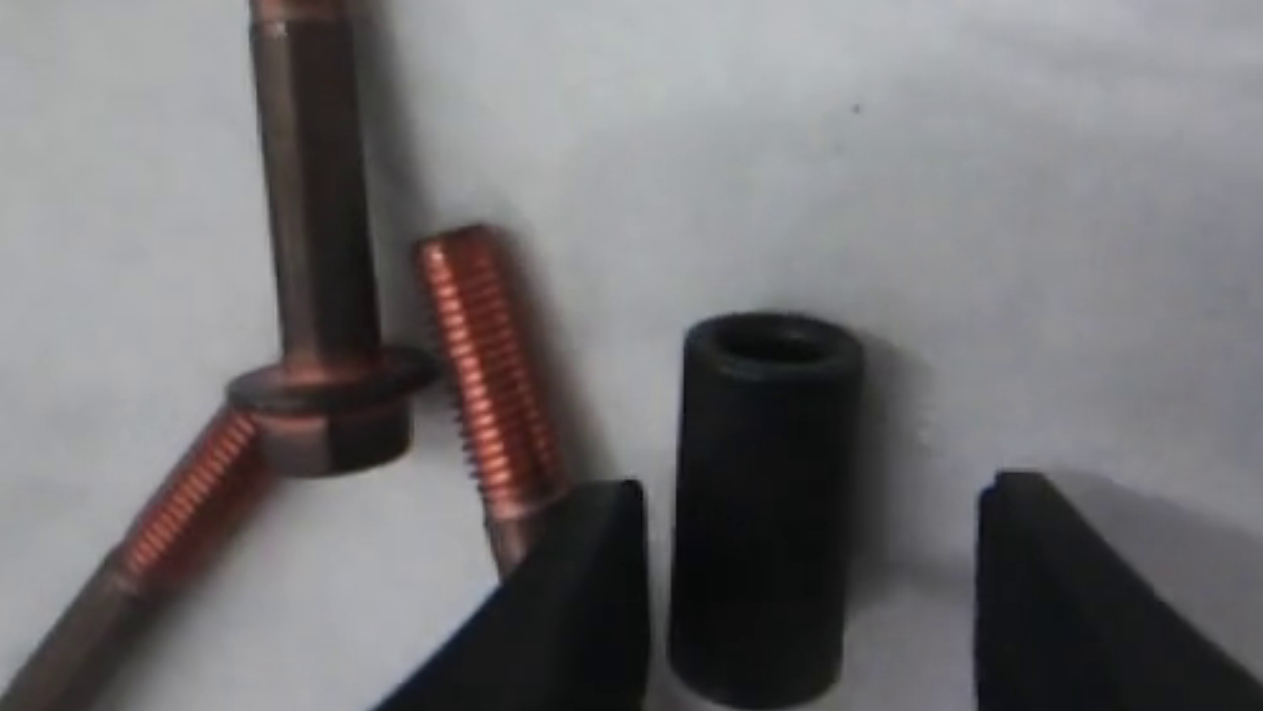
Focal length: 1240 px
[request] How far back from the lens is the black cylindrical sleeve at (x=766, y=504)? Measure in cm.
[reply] Around 10.8 cm.
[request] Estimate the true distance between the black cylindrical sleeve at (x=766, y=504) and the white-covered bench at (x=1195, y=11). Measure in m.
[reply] Around 0.057 m.
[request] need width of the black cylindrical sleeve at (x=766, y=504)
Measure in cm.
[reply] Around 1.6 cm.
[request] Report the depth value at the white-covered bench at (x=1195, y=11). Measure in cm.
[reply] Around 10.8 cm.
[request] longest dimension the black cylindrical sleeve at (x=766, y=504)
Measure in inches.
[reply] Around 1.4 in.
